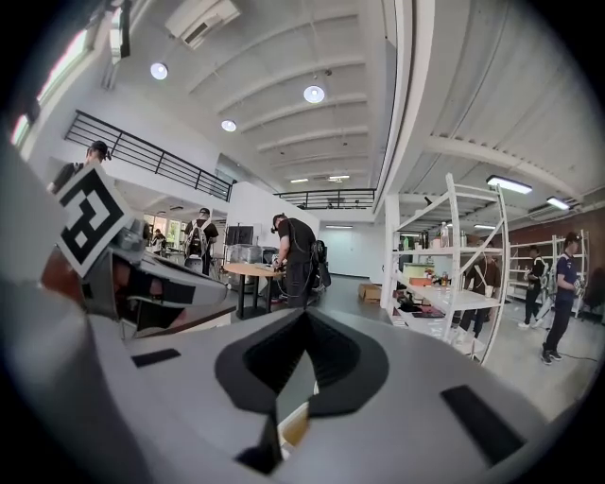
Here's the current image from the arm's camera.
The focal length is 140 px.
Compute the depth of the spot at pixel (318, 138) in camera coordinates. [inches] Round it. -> Around 192in
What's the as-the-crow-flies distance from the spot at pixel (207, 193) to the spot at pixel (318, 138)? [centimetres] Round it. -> Around 473cm
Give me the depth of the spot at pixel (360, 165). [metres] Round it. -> Around 6.11m
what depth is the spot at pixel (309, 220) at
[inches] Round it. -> Around 159in
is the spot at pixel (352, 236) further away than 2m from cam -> Yep
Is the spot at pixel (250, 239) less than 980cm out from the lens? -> Yep
